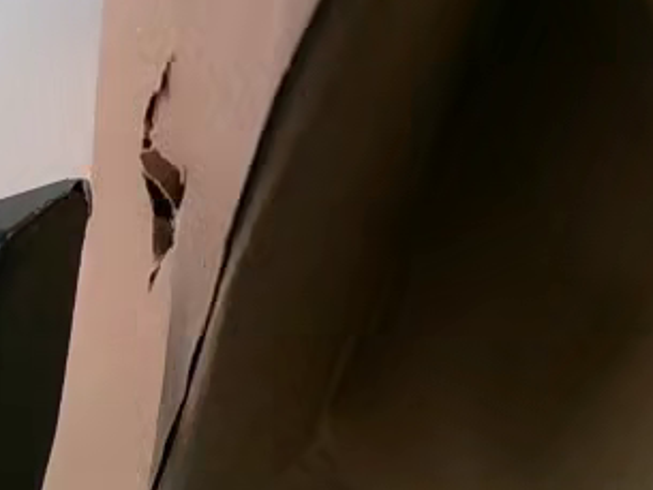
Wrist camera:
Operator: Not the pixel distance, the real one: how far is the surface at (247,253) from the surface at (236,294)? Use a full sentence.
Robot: Measured in 3D, the distance from the surface at (247,253) to the surface at (236,294) is 0.4 centimetres.
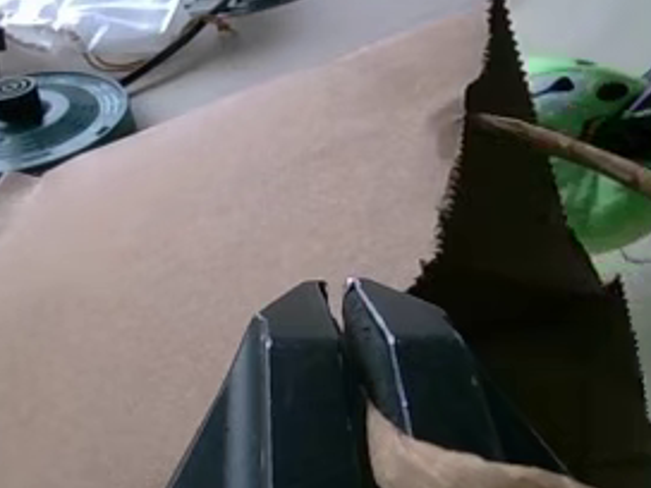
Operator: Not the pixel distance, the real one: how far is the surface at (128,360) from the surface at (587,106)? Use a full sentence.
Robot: Measured in 3D, the distance from the surface at (128,360) to the surface at (587,106) is 17.4 centimetres.
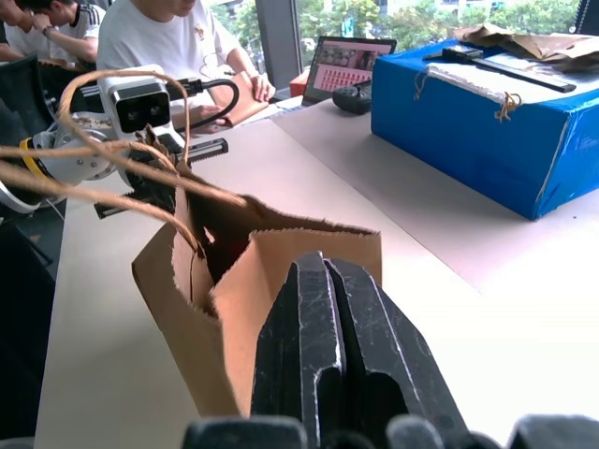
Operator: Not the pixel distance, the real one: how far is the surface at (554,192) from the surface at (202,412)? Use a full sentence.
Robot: Measured in 3D, the distance from the surface at (554,192) to the surface at (202,412) is 39.1 centimetres.
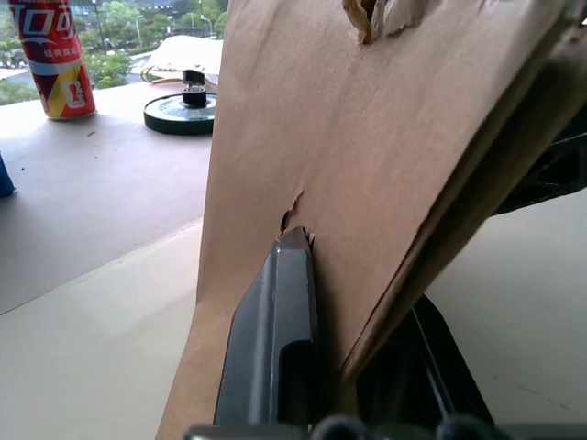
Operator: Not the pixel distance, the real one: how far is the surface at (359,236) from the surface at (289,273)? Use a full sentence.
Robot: Measured in 3D, the distance from the surface at (359,236) to the surface at (289,273) is 1.5 centimetres.
